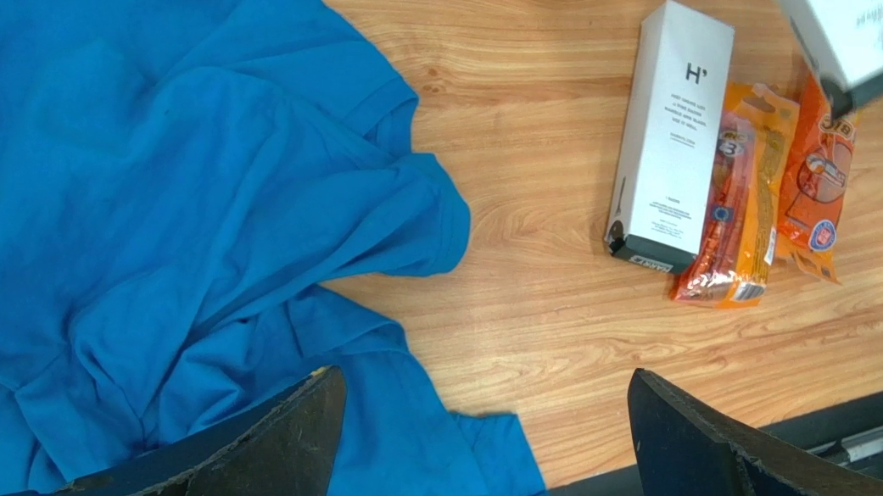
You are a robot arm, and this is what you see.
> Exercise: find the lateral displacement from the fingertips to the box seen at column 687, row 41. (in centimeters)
13.1 centimeters right
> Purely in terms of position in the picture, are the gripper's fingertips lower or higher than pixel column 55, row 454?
higher
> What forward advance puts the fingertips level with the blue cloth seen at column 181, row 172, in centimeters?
14.9 centimeters
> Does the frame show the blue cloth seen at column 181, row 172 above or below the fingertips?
above
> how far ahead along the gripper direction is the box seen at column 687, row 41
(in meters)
0.295 meters
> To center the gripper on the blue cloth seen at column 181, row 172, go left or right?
left
